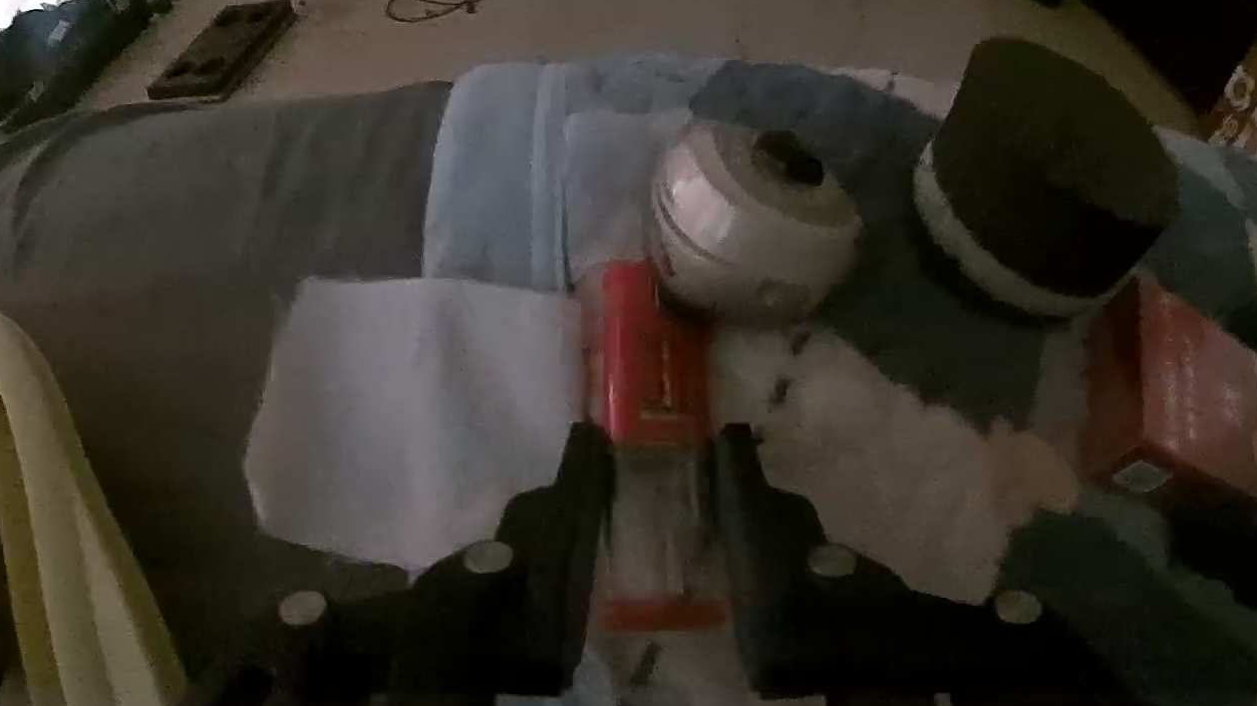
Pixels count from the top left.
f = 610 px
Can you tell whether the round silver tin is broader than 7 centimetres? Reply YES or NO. NO
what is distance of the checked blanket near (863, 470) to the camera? 12.8 centimetres
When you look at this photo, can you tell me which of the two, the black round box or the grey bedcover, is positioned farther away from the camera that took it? the grey bedcover
